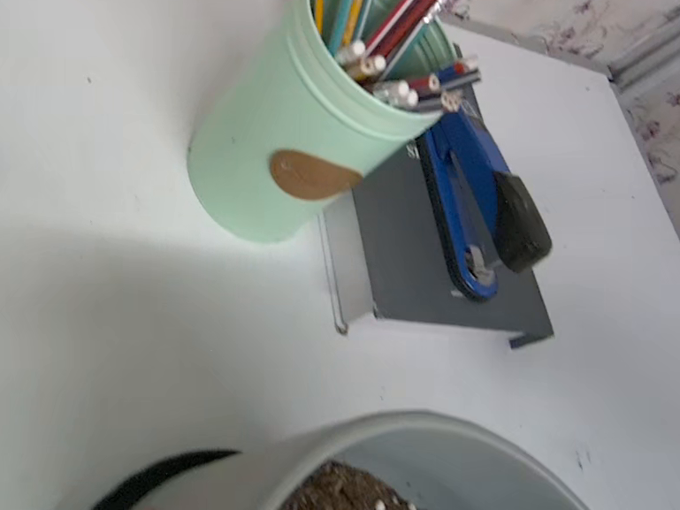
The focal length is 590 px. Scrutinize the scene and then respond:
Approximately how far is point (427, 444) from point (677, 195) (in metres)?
0.733

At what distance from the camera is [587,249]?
0.668 m

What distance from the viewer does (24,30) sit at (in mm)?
372

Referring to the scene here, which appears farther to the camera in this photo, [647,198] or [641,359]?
[647,198]

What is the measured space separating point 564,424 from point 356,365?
19.8cm

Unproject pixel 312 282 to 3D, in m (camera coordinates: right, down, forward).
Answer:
(-0.025, 0.018, 0.447)

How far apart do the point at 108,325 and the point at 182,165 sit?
12.9 centimetres

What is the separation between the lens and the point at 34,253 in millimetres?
326

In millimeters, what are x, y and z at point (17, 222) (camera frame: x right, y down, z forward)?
(-196, -18, 325)

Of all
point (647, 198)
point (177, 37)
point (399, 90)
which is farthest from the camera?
point (647, 198)

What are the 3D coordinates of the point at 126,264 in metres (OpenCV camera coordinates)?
(-0.137, 0.006, 0.361)

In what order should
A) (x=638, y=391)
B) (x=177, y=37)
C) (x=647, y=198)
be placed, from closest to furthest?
1. (x=177, y=37)
2. (x=638, y=391)
3. (x=647, y=198)

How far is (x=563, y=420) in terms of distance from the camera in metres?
0.554

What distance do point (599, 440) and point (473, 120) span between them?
0.267m

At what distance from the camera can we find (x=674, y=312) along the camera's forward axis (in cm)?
71.0

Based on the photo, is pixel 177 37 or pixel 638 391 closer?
pixel 177 37

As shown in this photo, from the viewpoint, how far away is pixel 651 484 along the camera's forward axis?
0.585 meters

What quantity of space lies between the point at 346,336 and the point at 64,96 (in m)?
0.256

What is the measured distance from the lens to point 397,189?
18.65 inches

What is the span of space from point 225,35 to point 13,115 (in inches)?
7.95

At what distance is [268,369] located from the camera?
1.311ft

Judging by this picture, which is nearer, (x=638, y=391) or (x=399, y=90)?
(x=399, y=90)

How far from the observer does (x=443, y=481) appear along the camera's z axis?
0.908ft
